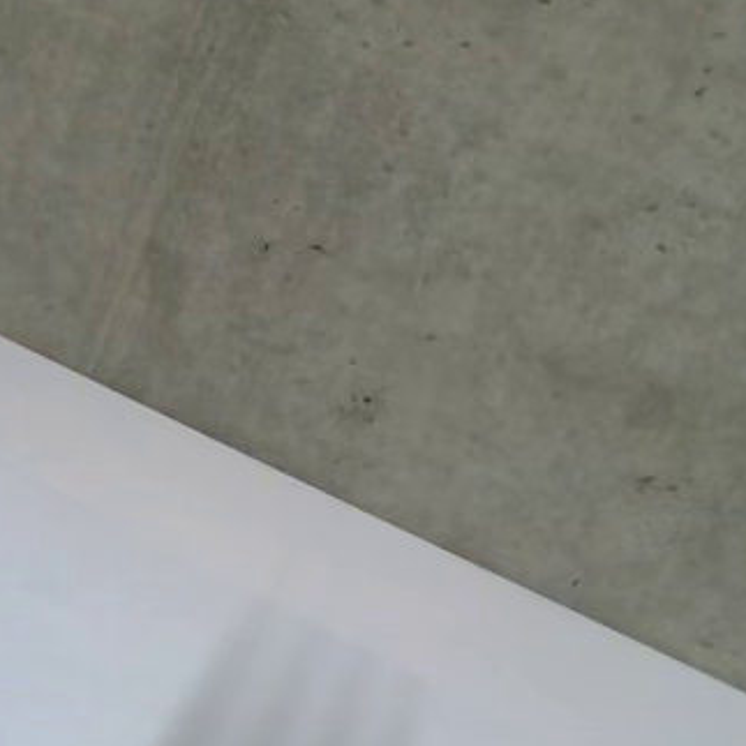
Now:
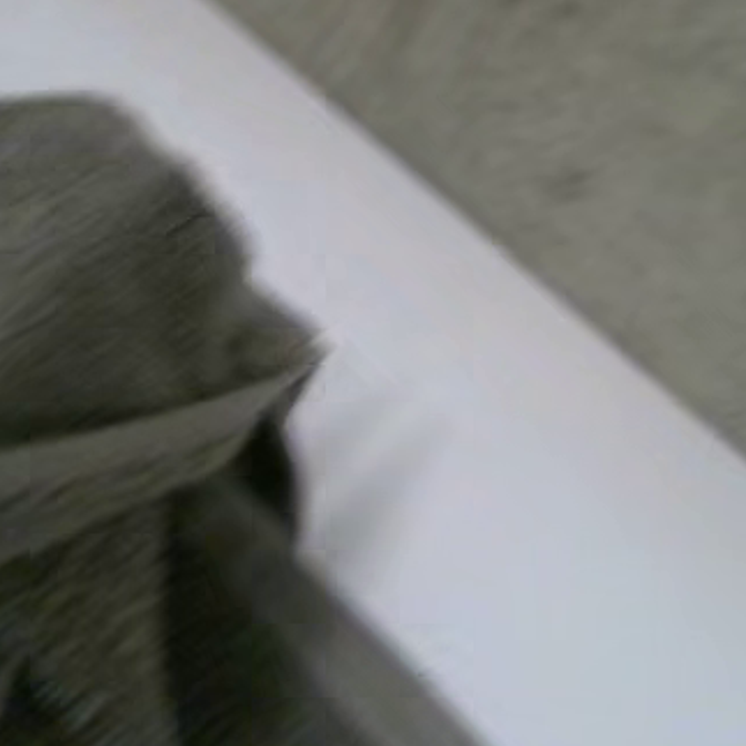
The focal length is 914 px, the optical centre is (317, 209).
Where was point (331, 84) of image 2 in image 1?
[111, 369]
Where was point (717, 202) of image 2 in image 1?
[497, 388]
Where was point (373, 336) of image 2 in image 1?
[211, 650]
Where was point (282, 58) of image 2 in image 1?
[56, 356]
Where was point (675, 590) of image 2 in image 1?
out of view
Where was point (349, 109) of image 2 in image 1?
[136, 389]
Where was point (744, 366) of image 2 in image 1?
[570, 533]
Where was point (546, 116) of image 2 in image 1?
[323, 350]
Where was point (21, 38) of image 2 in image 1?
out of view
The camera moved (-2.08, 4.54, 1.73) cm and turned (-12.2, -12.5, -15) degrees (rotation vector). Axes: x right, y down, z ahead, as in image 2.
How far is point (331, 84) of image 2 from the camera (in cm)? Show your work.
In image 1: (111, 369)
Lens distortion: small
Without the rotation = (111, 369) rotated by (12.2, 12.5, 15) degrees = (305, 142)
Parallax in y = 142 - 84 = 58 px
Pixels from centre = 142 - 209 = -67 px
Depth = (focal length · move down - pixels from centre · move ahead) / parallax = (914 · 4.54 - (-67) · 1.73) / 58 = (4149.56 - (-115.91)) / 58 = 4265.47 / 58 = 73.5 cm
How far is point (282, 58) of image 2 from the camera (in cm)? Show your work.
In image 1: (56, 356)
Lens distortion: small
Without the rotation = (56, 356) rotated by (12.2, 12.5, 15) degrees = (259, 116)
Parallax in y = 116 - 58 = 58 px
Pixels from centre = 116 - 209 = -93 px
Depth = (focal length · move down - pixels from centre · move ahead) / parallax = (914 · 4.54 - (-93) · 1.73) / 58 = (4149.56 - (-160.89)) / 58 = 4310.45 / 58 = 74.3 cm
